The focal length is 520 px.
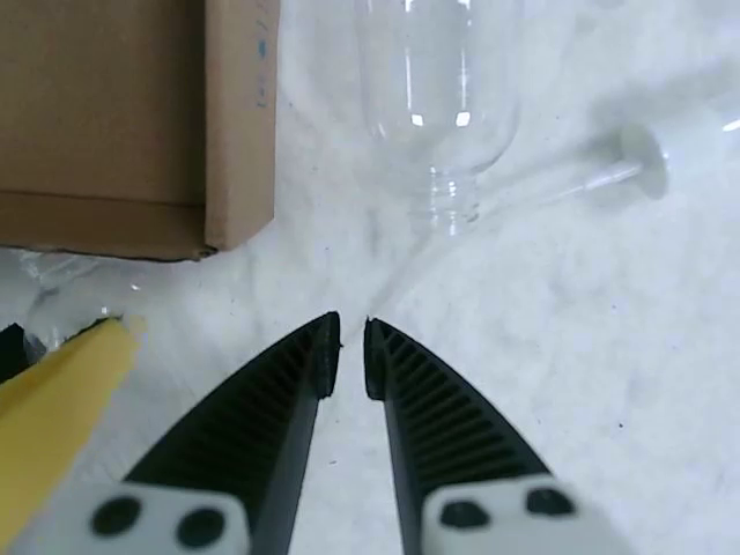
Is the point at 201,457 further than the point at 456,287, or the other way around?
the point at 456,287

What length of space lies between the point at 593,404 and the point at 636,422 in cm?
1.6

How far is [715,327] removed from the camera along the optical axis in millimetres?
171

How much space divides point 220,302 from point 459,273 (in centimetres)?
8.0

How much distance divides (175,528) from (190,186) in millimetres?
117

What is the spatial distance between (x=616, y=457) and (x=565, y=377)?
36mm

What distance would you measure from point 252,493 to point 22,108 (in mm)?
149

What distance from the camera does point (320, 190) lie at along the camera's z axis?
0.536 ft

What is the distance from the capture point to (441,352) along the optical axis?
175 millimetres

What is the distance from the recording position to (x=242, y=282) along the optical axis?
0.17 metres

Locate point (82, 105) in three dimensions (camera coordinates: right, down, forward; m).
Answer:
(-0.091, -0.053, 0.161)

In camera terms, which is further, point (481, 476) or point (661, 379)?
point (661, 379)

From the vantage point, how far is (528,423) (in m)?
0.18

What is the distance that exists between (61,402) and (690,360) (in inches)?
7.23

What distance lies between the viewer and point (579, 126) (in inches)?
6.22

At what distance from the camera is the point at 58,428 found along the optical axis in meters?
0.12

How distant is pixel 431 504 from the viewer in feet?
0.26

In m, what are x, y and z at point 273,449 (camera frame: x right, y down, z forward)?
(-0.018, 0.030, 0.092)

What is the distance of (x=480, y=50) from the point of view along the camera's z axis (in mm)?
155

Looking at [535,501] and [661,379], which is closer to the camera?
[535,501]

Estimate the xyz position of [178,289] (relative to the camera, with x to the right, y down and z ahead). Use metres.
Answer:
(-0.066, 0.004, 0.173)
